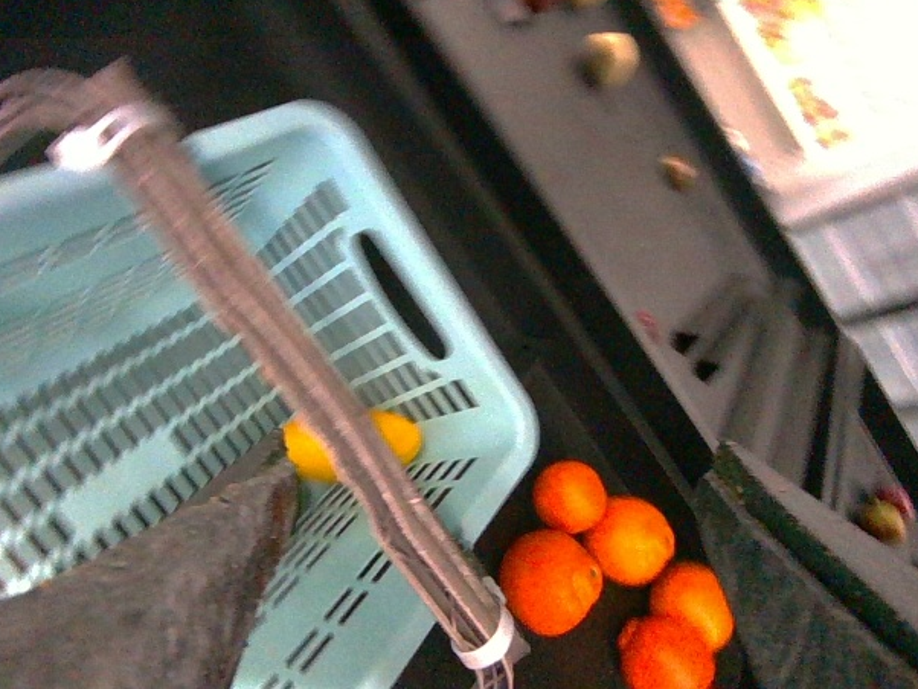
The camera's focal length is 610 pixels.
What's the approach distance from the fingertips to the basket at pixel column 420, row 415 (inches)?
Approximately 12.5 inches.
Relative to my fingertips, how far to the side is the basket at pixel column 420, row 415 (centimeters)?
Estimate: 3.2 centimeters to the left.
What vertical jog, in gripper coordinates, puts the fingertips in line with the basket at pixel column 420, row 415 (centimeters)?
Go 23.8 centimeters down.
